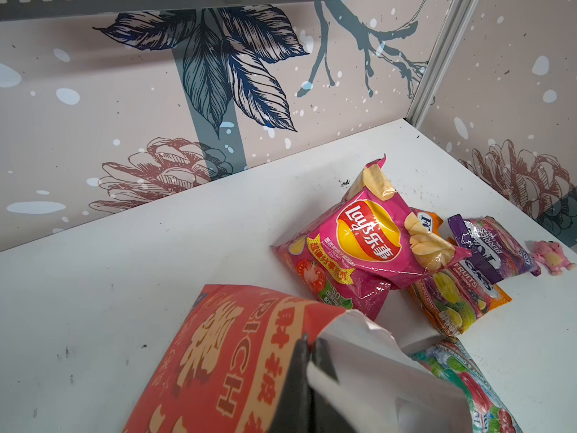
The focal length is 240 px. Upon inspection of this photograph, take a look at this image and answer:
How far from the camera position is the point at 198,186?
55.2 centimetres

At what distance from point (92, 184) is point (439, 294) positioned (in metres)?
0.629

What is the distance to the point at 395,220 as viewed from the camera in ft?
1.090

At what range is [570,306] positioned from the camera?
1.313 feet

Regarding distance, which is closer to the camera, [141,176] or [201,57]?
[201,57]

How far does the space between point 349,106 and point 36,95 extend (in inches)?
23.22

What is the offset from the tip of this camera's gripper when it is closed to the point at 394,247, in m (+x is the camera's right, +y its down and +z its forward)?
(0.148, -0.007, 0.249)

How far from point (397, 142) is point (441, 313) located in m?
0.454

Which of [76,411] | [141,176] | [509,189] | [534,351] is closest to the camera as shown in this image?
[76,411]

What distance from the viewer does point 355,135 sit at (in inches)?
26.73

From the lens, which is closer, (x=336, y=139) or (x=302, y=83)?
(x=302, y=83)

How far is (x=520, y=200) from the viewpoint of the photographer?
0.579 meters

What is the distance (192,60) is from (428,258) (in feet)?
1.530

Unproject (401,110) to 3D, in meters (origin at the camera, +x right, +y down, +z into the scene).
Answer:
(0.362, -0.314, 0.738)

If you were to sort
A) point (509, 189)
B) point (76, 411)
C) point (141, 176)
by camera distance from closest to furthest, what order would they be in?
point (76, 411), point (141, 176), point (509, 189)

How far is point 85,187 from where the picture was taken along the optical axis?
0.465 m

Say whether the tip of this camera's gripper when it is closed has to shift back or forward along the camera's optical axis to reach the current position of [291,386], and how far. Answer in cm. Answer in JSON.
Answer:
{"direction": "back", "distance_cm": 2.6}

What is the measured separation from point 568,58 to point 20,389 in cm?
100.5

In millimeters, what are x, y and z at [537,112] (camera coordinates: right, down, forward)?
(548, -215, 485)

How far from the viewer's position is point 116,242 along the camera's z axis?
46.6 centimetres

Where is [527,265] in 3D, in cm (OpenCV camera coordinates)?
(43.8, 8.4, 40.9)

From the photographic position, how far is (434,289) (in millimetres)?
388

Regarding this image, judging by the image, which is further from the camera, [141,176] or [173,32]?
[141,176]

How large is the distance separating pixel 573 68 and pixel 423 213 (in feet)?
1.246

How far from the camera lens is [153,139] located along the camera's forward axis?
0.466 meters

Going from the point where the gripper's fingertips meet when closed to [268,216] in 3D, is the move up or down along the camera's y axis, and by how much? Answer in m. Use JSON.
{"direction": "up", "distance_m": 0.049}

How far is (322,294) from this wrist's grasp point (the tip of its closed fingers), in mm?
282
